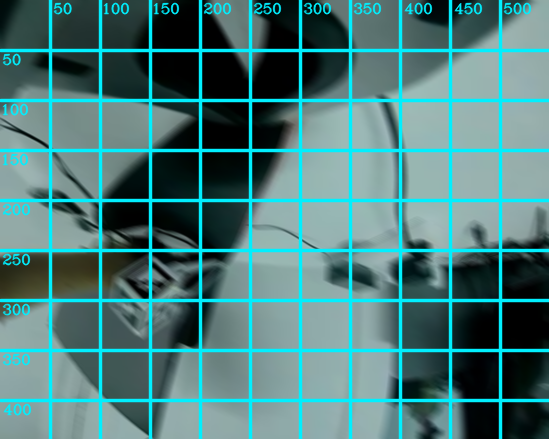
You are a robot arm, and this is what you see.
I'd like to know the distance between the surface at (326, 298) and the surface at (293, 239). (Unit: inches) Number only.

10.2

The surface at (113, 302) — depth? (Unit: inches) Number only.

7.1

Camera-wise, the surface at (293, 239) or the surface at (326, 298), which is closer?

surface at (293, 239)

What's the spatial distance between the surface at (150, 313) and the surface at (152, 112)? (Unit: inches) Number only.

9.6

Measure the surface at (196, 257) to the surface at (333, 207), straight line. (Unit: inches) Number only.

9.8

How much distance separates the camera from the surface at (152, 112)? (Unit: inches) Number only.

5.8

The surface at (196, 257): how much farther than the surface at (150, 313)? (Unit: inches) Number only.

4.7

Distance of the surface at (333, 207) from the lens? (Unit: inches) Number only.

9.8

